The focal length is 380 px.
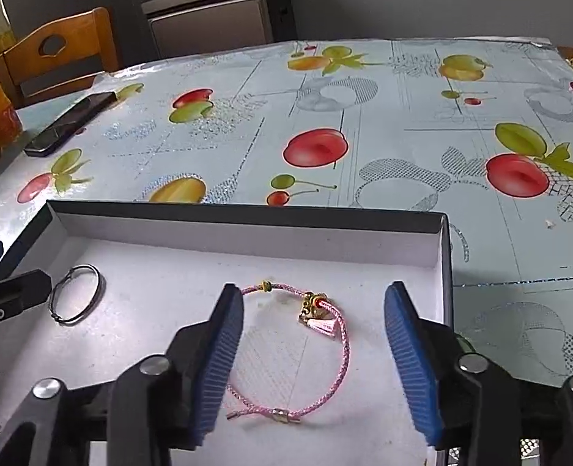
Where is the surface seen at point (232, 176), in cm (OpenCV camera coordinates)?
(-4.5, -4.6, 30.6)

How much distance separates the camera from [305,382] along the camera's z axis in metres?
0.171

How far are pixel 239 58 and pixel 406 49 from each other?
0.247 m

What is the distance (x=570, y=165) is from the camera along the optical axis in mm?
237

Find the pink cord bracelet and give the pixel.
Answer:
[291, 361]

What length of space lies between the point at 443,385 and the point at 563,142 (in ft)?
0.975

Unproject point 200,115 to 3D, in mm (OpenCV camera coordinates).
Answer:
(-98, -130, 401)

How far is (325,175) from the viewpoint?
283 millimetres

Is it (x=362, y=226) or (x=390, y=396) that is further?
(x=362, y=226)

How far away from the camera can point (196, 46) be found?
1.012 meters

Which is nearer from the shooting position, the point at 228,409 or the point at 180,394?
the point at 180,394

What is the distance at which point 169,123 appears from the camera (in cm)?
40.5

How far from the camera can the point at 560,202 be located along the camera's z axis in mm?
213

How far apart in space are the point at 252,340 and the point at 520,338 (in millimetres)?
140

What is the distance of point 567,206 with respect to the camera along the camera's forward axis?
20.9 cm

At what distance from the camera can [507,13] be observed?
992 millimetres

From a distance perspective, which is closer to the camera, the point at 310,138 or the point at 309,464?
the point at 309,464

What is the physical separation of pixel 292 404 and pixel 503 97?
0.348m
